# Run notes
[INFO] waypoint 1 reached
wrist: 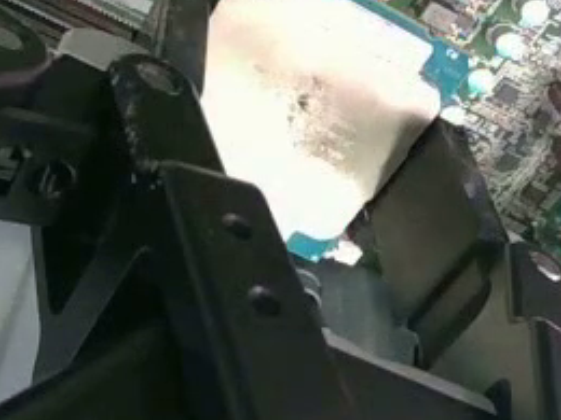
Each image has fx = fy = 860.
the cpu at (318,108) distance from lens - 14.2cm
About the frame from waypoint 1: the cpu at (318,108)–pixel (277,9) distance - 1.8cm
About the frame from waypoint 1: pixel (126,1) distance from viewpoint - 25.0cm
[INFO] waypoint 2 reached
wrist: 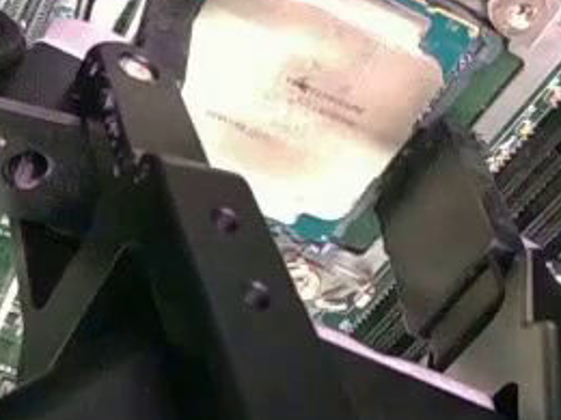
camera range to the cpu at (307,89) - 14.6cm
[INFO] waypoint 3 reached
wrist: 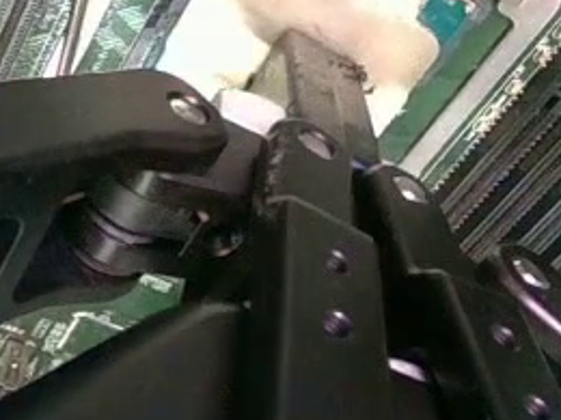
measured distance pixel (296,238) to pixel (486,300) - 2.5cm
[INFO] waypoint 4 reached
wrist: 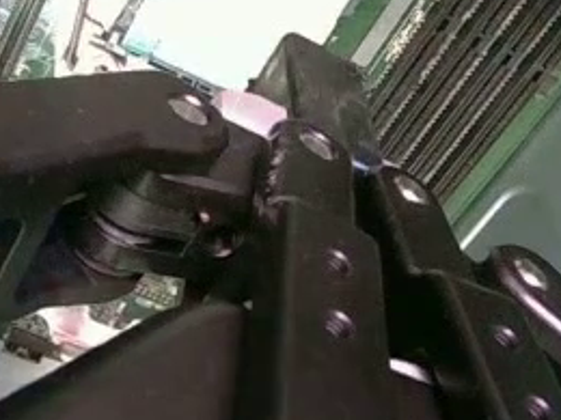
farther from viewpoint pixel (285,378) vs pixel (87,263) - pixel (87,263)
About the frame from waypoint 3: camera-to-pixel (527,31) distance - 15.6cm
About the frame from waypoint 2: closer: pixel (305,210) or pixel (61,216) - pixel (61,216)
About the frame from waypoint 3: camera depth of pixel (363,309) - 8.8cm
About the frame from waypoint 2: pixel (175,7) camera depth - 14.1cm
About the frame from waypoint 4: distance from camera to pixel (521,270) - 12.1cm
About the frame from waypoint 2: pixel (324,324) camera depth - 19.4cm
